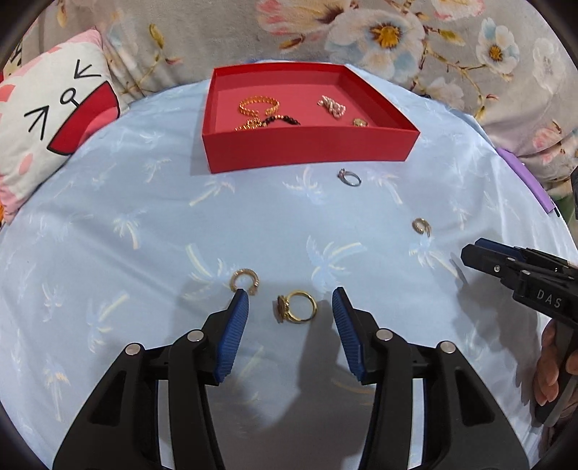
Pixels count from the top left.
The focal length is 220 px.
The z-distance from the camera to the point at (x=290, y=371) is 10.5 cm.
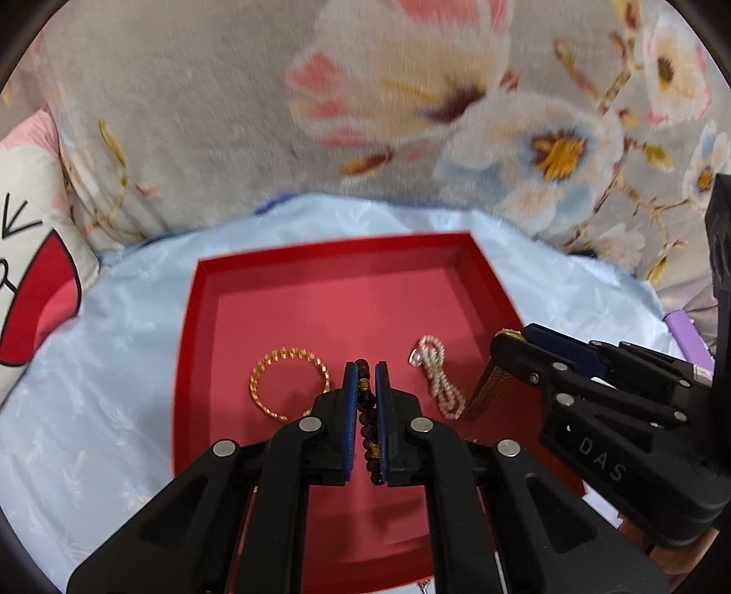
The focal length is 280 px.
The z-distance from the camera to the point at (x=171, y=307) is 23.0 cm.
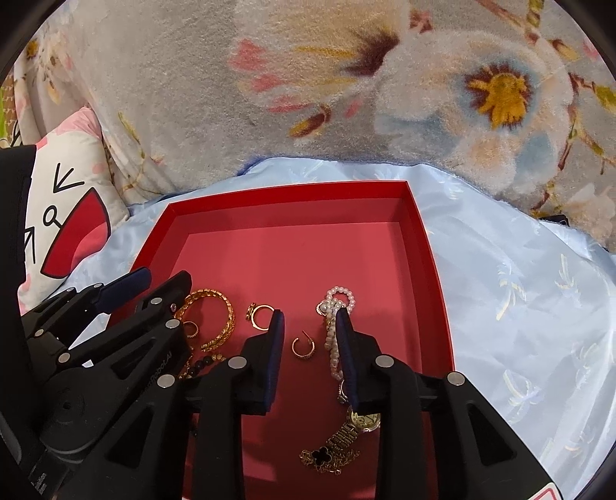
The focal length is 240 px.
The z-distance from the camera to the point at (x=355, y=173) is 23.8 cm.
